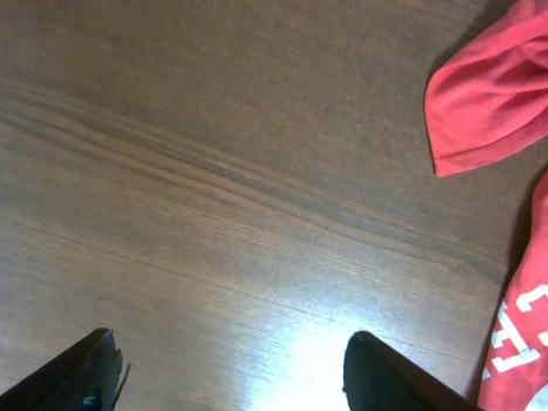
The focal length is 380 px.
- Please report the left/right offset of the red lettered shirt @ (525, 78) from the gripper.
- 215 millimetres to the right
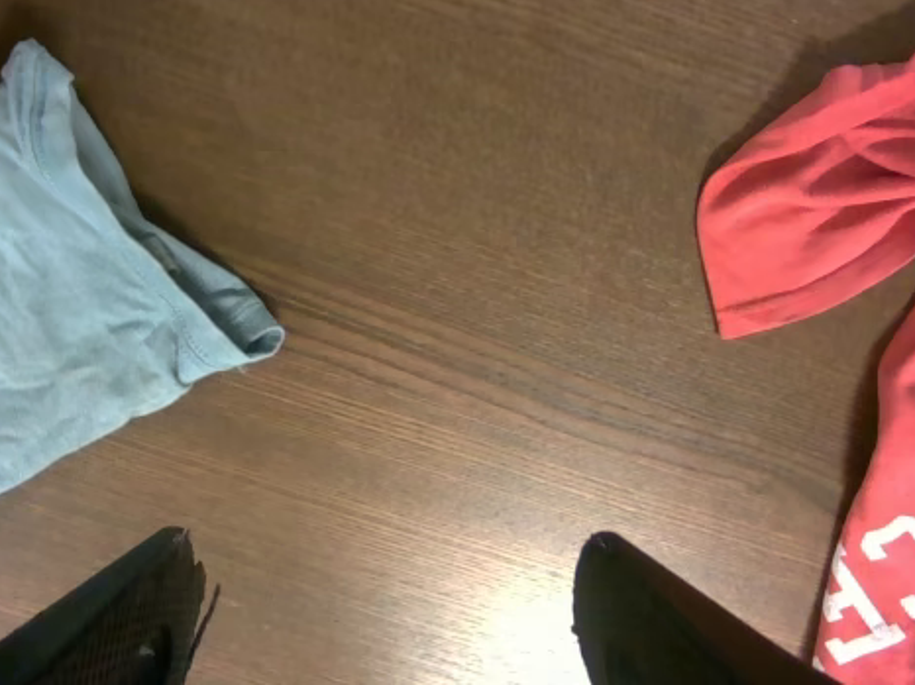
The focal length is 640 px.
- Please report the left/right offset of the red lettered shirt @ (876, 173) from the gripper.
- 227 millimetres to the right
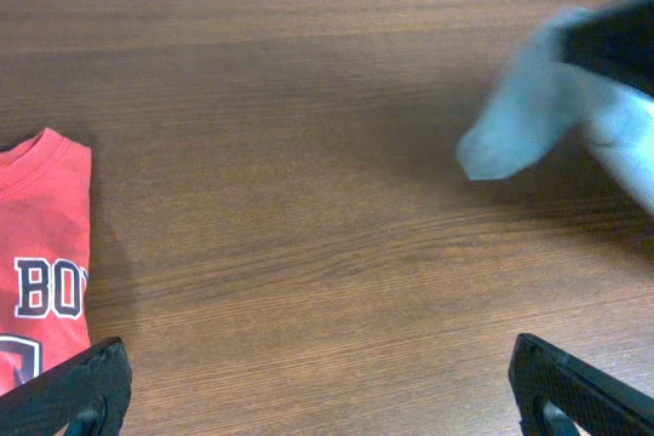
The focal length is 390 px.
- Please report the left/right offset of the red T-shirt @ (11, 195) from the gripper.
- 237 millimetres to the left
